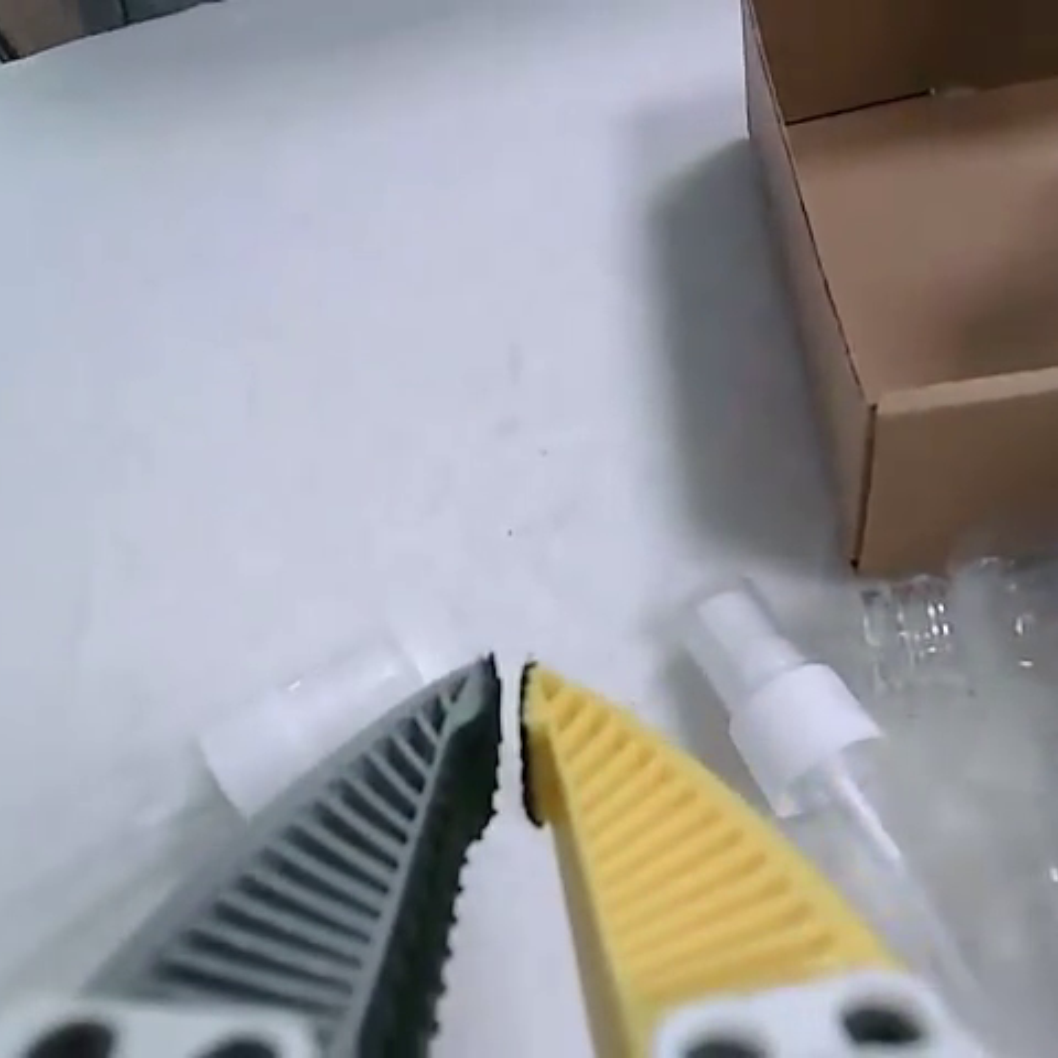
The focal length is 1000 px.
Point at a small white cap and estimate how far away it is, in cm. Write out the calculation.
Position in the image: (267, 743)
Edges: (216, 783), (397, 647)
Size in pixels = √((397 − 216)² + (783 − 647)²) = 226 px
Actual size ≈ 4.3 cm
Distance from the camera = focal length × actual size ÷ size in pixels = 1000 × 4.3 ÷ 226 = 19.0 cm
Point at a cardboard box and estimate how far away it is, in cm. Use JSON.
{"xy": [1032, 270], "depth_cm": 22.5}
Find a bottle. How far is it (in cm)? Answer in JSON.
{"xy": [944, 860], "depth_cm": 16.2}
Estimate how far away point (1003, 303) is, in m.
0.222
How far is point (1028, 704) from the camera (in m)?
0.170
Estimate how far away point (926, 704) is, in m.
0.175
